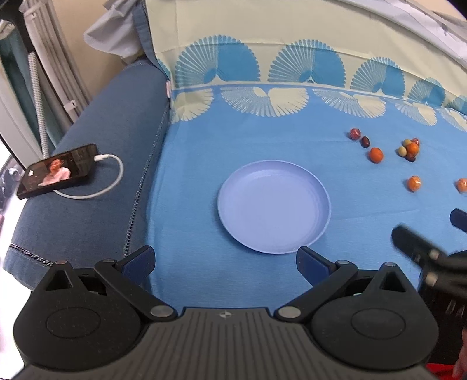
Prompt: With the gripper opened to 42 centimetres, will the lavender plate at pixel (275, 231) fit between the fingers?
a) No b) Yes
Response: b

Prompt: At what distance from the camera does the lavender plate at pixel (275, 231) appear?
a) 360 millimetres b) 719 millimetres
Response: a

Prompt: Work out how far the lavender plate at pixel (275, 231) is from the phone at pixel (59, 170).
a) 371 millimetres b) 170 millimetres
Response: a

